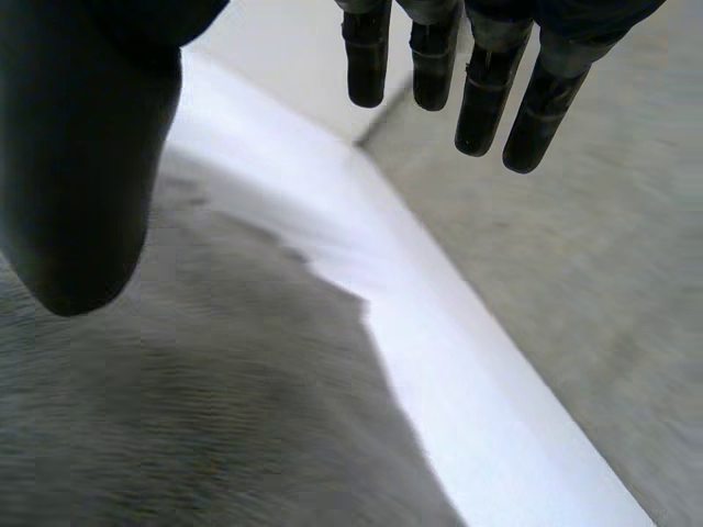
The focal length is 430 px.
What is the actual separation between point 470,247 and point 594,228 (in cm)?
18.0

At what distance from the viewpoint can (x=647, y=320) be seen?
52.3cm

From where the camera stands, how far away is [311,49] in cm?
73.2

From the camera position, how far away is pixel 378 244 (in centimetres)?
54.6

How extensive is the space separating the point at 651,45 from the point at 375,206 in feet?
1.412

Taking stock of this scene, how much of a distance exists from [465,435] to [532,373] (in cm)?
27.2

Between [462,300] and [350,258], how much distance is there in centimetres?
22.6

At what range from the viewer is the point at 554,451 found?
43.6 cm

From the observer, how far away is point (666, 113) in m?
0.550

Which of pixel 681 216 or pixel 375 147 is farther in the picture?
pixel 375 147

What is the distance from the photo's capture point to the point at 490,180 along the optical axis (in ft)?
2.287

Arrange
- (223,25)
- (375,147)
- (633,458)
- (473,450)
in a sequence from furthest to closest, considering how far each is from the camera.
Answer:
(375,147), (223,25), (633,458), (473,450)

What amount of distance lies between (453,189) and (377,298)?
0.381 meters

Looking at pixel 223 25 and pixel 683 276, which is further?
pixel 223 25

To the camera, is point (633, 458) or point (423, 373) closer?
point (423, 373)

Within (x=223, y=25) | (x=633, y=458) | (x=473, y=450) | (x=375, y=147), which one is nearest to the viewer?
(x=473, y=450)

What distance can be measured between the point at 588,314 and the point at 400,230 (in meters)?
0.281

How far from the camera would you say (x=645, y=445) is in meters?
0.501

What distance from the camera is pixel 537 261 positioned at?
624 mm

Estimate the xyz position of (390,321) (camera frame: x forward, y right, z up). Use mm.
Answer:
(408, 40, -58)

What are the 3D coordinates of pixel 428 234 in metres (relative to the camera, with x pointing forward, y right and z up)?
(0.750, 0.141, 0.044)

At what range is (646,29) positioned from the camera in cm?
58.5

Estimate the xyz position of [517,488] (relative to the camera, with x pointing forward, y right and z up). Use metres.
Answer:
(0.341, 0.135, -0.182)
